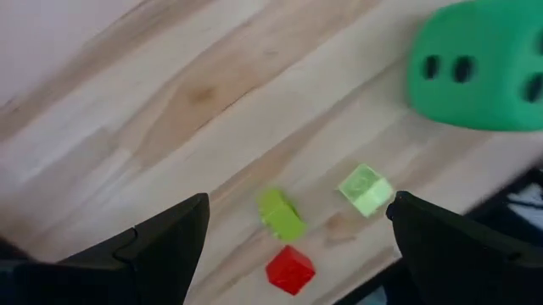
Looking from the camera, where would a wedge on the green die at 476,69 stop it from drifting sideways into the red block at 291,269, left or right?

Left

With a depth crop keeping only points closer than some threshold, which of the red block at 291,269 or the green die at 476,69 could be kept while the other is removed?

The green die

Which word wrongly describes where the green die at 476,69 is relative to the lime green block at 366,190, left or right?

Left

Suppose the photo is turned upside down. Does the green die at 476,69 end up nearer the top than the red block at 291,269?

No

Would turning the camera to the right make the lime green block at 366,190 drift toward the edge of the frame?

No

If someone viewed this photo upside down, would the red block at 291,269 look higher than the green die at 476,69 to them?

Yes

